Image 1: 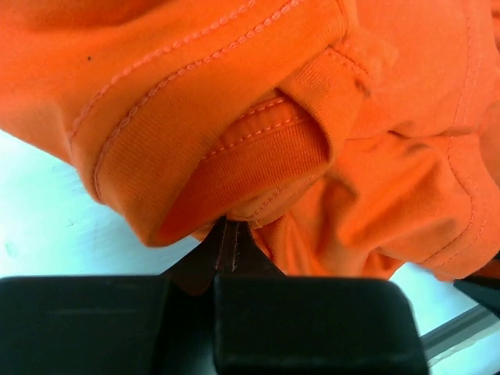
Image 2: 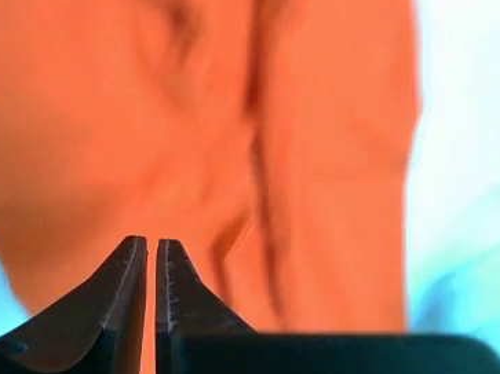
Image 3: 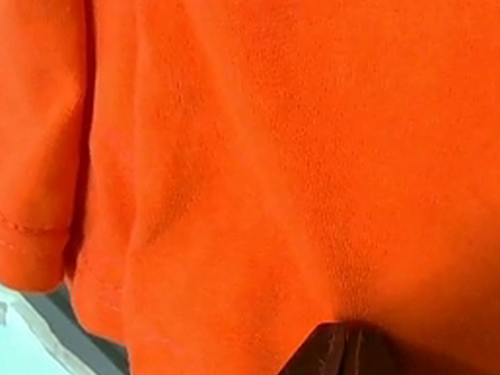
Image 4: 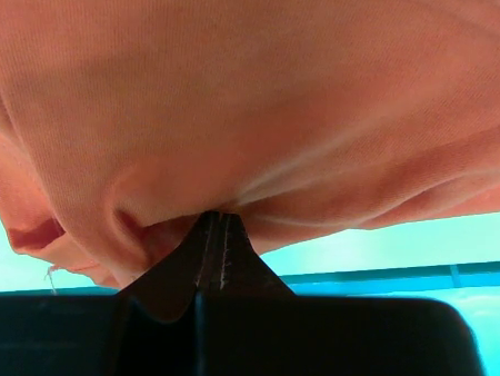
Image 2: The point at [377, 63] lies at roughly 275 millimetres from the camera.
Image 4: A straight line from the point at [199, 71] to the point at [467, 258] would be 156 millimetres long.
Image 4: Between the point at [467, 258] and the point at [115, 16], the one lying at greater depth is the point at [467, 258].
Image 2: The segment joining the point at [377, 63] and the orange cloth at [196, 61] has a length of 101 millimetres.
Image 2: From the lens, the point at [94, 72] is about 190 millimetres away.
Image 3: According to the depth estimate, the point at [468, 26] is 108 millimetres from the camera.
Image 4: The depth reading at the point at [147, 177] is 129 millimetres.
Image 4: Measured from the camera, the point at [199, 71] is 99 millimetres away.
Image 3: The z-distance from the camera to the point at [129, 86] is 170 millimetres.
